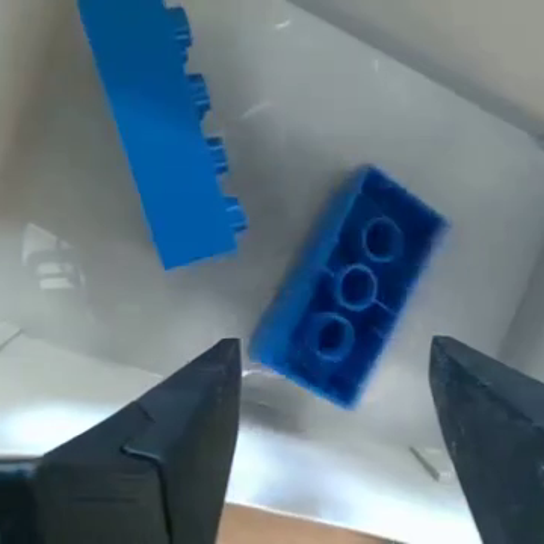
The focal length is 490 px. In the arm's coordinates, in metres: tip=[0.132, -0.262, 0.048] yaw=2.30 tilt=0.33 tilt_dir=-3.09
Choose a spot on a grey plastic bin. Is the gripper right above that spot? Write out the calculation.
Grey plastic bin: pixel (528, 212)
Going straight down, the gripper lands at: (302, 324)
Gap right in the picture ≈ 0.090 m
Gap up in the picture ≈ 0.035 m
Picture right, in the arm's axes = (cos(yaw), sin(yaw)) = (cos(2.30), sin(2.30)) = (-0.666, 0.746)
Picture up, in the arm's axes = (-sin(yaw), cos(yaw)) = (-0.746, -0.666)
Move = gap right × picture right + gap up × picture up = 0.090 × (-0.666, 0.746) + 0.035 × (-0.746, -0.666) = (-0.086, 0.044) m
Target = tip + move = (0.132, -0.262) + (-0.086, 0.044) = (0.046, -0.218) m
Distance to move = √((-0.086)² + 0.044²) = 0.097 m
Lined up (within 0.02 m)? 0.097 ≥ 0.02, so no
